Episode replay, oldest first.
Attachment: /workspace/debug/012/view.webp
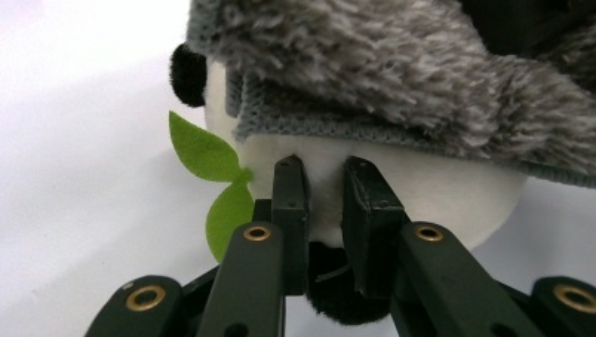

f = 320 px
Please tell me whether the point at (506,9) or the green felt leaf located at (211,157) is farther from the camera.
The green felt leaf located at (211,157).
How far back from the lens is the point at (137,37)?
It's roughly 21.8 cm from the lens.
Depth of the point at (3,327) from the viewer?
Estimated at 11.7 cm.
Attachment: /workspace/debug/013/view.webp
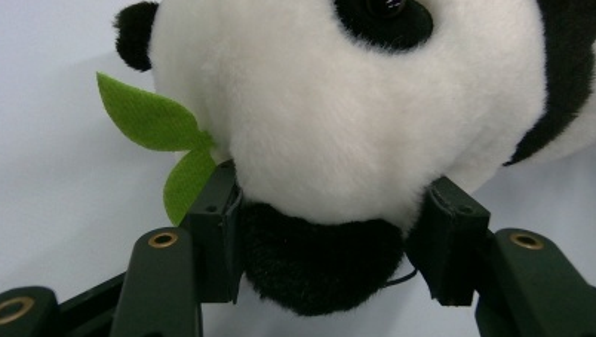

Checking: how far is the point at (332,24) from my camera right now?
The depth is 9.5 cm.
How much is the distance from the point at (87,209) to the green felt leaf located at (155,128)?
8.0 cm or so.
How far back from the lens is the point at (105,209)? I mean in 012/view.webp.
Somewhere near 15.0 cm.
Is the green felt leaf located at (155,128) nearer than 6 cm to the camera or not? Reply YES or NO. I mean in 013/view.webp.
NO
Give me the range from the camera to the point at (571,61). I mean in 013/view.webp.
It's roughly 11.2 cm from the lens.
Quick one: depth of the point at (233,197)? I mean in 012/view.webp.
Somewhere near 12.6 cm.
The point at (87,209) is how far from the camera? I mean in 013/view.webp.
The depth is 14.4 cm.
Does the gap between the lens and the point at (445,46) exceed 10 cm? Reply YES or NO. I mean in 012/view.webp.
NO
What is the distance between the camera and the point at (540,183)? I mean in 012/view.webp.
Around 24.0 cm.
